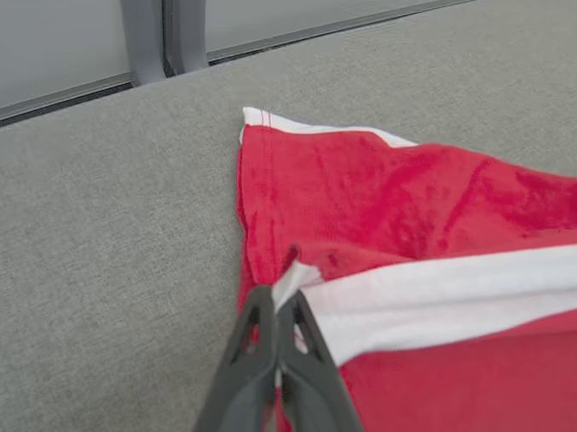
hey which is further back, point 152,408 or point 151,47
point 151,47
Distance of point 394,216 from the lens? No need to be exact.
around 25cm
What's the distance between point 151,47 and point 152,408? No need to be exact.
around 55cm
Please compare point 53,338 and point 242,2 and say which is nearer to the camera.
point 53,338
